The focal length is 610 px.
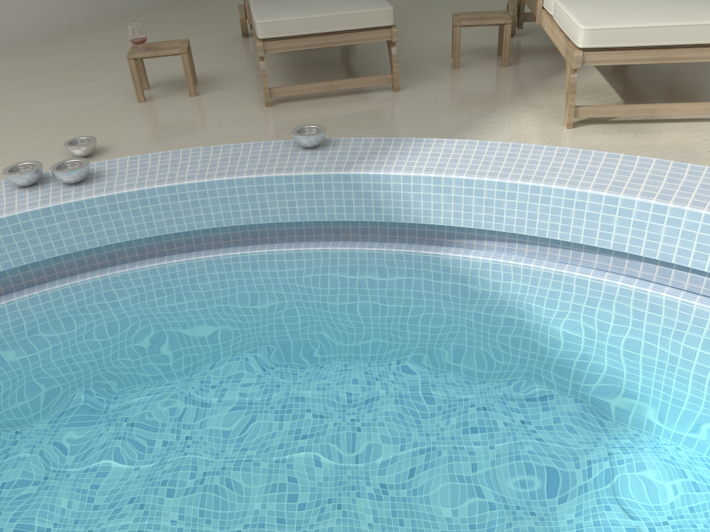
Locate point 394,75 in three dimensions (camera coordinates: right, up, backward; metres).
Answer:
(0.21, 1.01, -3.26)

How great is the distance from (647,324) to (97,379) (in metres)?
1.74

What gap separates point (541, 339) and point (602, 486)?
549mm

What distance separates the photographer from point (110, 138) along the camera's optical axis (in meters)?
2.97

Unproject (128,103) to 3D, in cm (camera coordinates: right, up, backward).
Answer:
(-126, 91, -343)

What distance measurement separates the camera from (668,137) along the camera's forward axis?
8.40ft

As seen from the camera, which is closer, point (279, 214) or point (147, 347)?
point (147, 347)

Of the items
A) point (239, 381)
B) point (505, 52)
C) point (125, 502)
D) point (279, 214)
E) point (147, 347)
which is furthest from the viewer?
point (505, 52)

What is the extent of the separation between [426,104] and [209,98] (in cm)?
122

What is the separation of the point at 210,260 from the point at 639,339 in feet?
5.18

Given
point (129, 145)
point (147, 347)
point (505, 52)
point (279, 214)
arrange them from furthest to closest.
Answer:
point (505, 52) → point (129, 145) → point (279, 214) → point (147, 347)

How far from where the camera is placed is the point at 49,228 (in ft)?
7.33

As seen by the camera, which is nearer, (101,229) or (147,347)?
(147,347)

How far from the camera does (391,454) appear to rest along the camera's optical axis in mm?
1592

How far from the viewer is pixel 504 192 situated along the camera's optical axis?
2.16m

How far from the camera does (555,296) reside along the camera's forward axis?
211 cm

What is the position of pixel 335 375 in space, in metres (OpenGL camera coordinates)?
(-0.06, -0.33, -1.85)

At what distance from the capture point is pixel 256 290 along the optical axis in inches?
88.9

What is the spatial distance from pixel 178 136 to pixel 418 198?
1.32 meters

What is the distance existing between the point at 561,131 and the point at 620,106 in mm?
270

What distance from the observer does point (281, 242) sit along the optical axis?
100 inches

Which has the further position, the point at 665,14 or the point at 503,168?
the point at 665,14

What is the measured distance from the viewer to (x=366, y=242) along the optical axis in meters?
2.50
